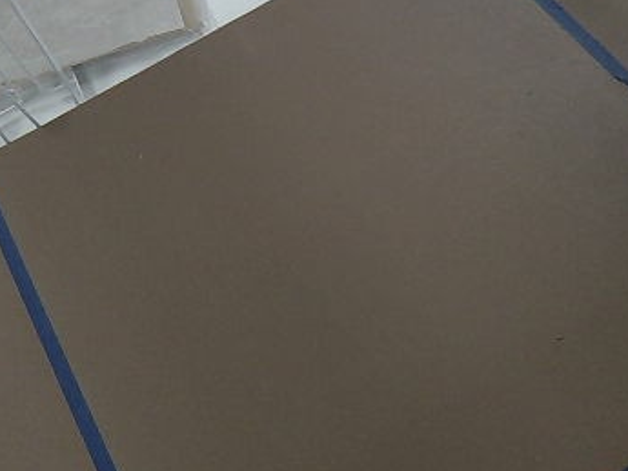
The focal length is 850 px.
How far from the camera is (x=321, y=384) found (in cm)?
49.0

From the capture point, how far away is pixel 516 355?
48.2 cm

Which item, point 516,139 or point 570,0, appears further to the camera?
point 570,0

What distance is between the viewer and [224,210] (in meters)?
0.550

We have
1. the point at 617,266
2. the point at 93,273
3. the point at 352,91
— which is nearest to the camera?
the point at 617,266

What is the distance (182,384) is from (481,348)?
17.6cm

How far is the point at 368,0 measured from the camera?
2.003 feet

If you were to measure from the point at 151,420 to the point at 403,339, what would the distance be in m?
0.154

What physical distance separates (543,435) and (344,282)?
0.143m

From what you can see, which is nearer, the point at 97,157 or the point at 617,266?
the point at 617,266

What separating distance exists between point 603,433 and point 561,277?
9.2cm

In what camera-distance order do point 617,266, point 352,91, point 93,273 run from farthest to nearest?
point 352,91, point 93,273, point 617,266

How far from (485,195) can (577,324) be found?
98 mm

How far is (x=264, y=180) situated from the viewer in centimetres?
55.6

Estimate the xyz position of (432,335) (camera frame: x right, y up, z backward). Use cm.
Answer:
(6.9, -5.8, -49.4)

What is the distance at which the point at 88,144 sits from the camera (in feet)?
1.931

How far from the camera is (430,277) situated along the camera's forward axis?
20.08 inches

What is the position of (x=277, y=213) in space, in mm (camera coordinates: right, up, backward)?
(-23, 14, -544)

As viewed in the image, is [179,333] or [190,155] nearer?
[179,333]

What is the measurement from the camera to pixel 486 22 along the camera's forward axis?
58.7 centimetres

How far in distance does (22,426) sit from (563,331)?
1.054ft

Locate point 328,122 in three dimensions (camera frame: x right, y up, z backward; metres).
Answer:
(0.010, 0.076, -0.569)

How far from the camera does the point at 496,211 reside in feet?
1.716
